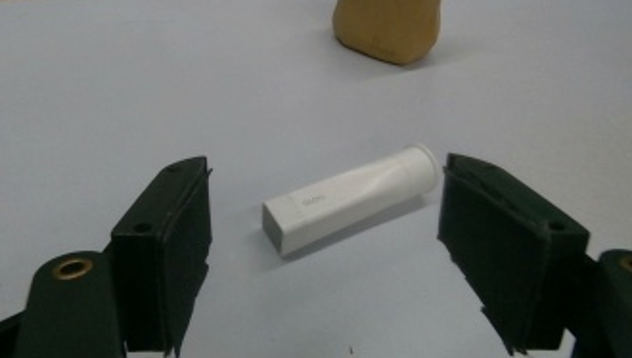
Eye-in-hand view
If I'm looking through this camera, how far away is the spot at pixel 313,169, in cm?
23.1 centimeters.
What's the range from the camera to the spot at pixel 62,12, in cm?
31.3 centimeters.
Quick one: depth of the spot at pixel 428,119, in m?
0.280 meters.
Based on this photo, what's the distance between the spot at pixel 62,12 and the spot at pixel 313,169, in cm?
25.4 centimeters.
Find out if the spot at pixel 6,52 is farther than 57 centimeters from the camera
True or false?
False.
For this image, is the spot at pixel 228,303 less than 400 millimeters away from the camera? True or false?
True.
